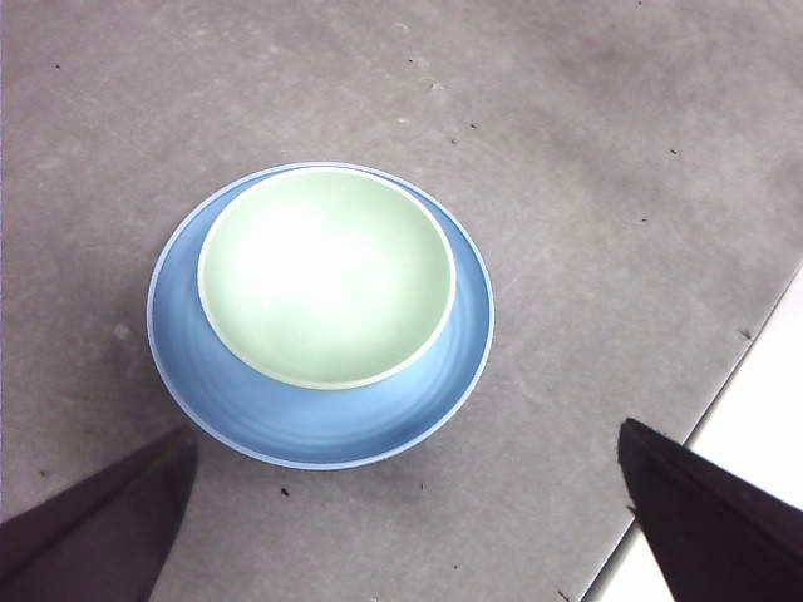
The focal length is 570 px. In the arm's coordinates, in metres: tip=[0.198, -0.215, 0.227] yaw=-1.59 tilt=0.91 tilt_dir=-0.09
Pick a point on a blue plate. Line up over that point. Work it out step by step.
Blue plate: pixel (280, 423)
Going straight down, the gripper lands at: (377, 563)
Gap right in the image ~ -0.053 m
Gap up in the image ~ 0.061 m
Image right, in the arm's axes = (cos(yaw), sin(yaw)) = (cos(-1.59), sin(-1.59)) = (-0.019, -1.000)
Image up, in the arm's axes = (-sin(yaw), cos(yaw)) = (1.000, -0.019)
Move = gap right * image right + gap up * image up = -0.053 * (-0.019, -1.000) + 0.061 * (1.000, -0.019) = (0.062, 0.052) m
Goal = tip + move = (0.198, -0.215) + (0.062, 0.052) = (0.260, -0.163) m
Length of the move = sqrt(0.062**2 + 0.052**2) = 0.081 m
Lined up before the move (within 0.02 m)? 0.081 >= 0.02, so no
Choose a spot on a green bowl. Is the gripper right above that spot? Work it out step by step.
Green bowl: pixel (328, 276)
Going straight down, the gripper lands at: (377, 563)
Gap right in the image ~ -0.035 m
Gap up in the image ~ 0.155 m
Image right, in the arm's axes = (cos(yaw), sin(yaw)) = (cos(-1.59), sin(-1.59)) = (-0.019, -1.000)
Image up, in the arm's axes = (-sin(yaw), cos(yaw)) = (1.000, -0.019)
Move = gap right * image right + gap up * image up = -0.035 * (-0.019, -1.000) + 0.155 * (1.000, -0.019) = (0.156, 0.032) m
Goal = tip + move = (0.198, -0.215) + (0.156, 0.032) = (0.354, -0.183) m
Length of the move = sqrt(0.156**2 + 0.032**2) = 0.159 m
Lined up (within 0.02 m)? 0.159 >= 0.02, so no
